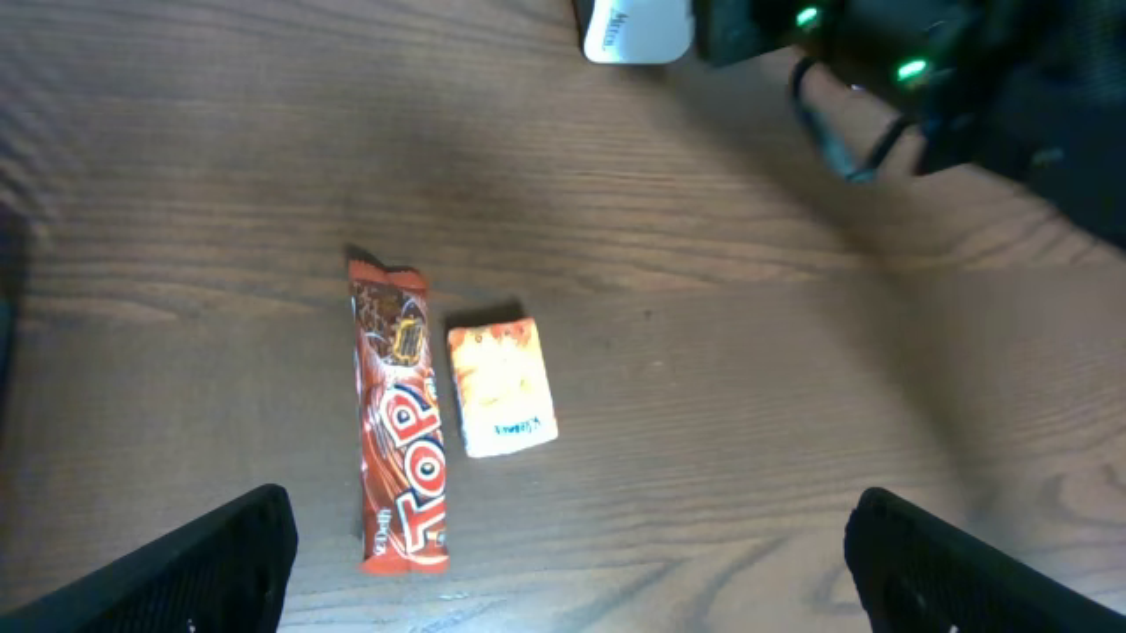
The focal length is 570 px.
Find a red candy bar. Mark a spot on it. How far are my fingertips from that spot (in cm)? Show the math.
Where the fingertips would meet: pixel (562, 520), depth ≈ 9.5 cm
Red candy bar: pixel (400, 424), depth ≈ 32.1 cm
Forward = object depth - fingertip depth = 32.1 - 9.5 = 22.6 cm
Right of the fingertips ≈ -9.4 cm
Down from the fingertips ≈ 2.6 cm
Straight-line distance = √(forward² + right² + down²) = √(22.6² + (-9.4)² + 2.6²) = 24.6 cm
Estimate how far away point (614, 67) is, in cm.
45.0
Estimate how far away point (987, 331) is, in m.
0.485
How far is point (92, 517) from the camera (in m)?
0.291
